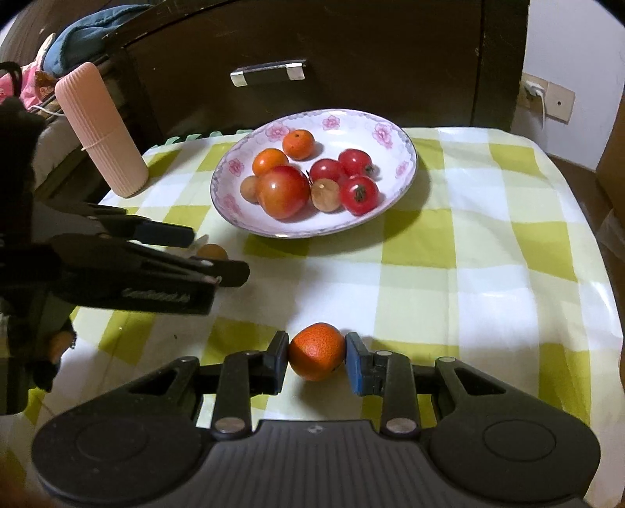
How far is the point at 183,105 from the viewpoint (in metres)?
0.34

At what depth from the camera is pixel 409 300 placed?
190mm

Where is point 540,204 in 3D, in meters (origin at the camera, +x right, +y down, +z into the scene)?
(0.203, -0.062, 0.200)

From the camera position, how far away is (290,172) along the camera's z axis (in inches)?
8.60

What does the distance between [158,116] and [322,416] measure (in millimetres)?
470

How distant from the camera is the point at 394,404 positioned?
66mm

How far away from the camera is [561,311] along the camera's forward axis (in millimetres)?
153

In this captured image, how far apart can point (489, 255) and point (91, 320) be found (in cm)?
35.7

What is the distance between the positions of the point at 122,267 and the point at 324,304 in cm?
13.3

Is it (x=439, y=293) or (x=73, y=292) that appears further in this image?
(x=439, y=293)

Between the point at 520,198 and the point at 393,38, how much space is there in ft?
0.65

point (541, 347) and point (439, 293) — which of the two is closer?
point (541, 347)

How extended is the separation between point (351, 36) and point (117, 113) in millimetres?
281

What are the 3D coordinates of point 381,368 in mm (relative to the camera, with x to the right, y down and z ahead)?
(24, 35, 99)

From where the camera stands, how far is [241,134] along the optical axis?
351 mm

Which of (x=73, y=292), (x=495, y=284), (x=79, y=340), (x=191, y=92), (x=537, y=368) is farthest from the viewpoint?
(x=191, y=92)

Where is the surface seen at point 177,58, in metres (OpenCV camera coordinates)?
(-0.185, -0.286, 0.278)

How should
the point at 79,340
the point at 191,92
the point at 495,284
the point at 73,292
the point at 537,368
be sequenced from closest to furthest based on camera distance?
the point at 73,292 < the point at 537,368 < the point at 495,284 < the point at 79,340 < the point at 191,92

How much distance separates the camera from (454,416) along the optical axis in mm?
57

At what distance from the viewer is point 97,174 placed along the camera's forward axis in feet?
1.18

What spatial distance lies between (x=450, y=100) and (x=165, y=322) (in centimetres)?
35.5

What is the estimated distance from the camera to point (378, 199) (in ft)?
0.69
